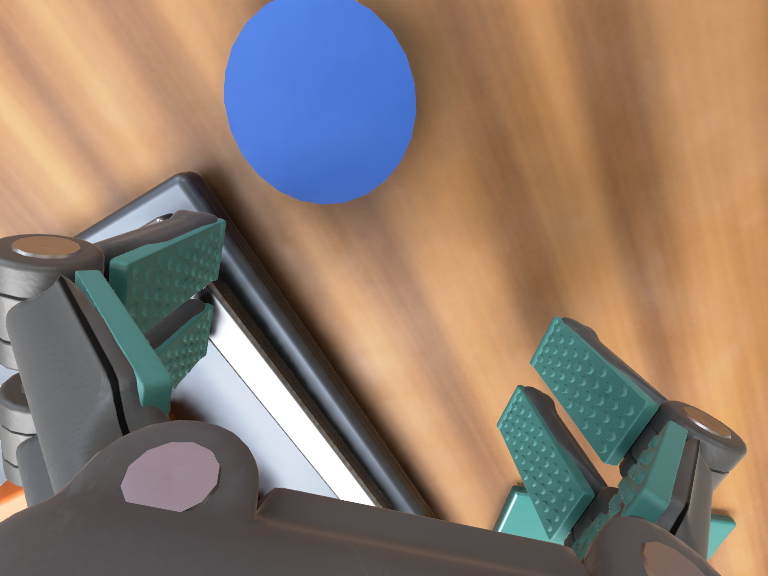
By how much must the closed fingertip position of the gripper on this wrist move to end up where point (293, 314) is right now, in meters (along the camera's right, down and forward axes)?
(-0.035, -0.005, 0.021)

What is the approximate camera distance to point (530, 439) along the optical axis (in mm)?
120

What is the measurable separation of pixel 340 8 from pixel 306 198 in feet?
0.169

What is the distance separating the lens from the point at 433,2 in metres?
0.115

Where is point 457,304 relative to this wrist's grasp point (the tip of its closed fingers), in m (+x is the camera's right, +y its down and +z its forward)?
(0.033, -0.009, 0.027)

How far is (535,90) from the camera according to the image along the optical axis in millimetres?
125

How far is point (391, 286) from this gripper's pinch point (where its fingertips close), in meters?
0.029

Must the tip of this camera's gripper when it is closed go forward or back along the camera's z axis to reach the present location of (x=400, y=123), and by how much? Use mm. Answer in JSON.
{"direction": "back", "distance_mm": 20}

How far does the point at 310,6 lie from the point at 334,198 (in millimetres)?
50

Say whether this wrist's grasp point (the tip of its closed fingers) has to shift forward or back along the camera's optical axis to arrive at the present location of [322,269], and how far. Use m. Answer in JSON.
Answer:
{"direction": "forward", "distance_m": 0.020}

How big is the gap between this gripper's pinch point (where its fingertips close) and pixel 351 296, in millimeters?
30

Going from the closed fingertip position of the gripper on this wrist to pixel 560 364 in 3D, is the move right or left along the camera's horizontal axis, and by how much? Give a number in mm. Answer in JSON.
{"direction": "right", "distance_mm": 59}

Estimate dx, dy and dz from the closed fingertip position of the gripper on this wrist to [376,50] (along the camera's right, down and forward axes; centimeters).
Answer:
(0.0, -8.2, -2.8)

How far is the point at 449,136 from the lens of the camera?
0.130 m

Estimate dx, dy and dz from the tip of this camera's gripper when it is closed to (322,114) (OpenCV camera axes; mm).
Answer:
(-16, -67, -23)

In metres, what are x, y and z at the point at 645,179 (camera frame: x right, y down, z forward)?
(0.098, -0.041, 0.137)

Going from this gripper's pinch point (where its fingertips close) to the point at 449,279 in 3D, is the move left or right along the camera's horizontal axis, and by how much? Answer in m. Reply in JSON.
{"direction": "right", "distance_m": 0.029}

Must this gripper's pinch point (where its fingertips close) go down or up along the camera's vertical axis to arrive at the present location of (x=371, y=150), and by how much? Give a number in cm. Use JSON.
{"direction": "up", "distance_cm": 5.8}

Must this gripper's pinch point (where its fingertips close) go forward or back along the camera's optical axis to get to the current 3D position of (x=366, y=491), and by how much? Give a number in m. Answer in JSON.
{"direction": "forward", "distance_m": 0.034}

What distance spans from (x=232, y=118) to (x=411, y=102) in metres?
0.053
